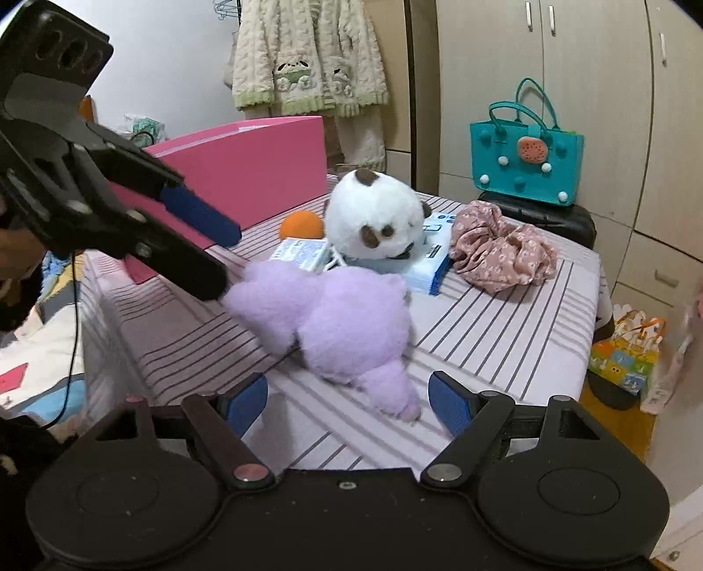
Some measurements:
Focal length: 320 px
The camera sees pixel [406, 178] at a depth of 49.9 inches.
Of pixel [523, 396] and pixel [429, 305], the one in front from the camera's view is pixel [523, 396].
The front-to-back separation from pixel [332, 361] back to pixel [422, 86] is 30.3 inches.
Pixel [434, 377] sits 5.0 inches from the camera.
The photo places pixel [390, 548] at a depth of 1.5 inches.
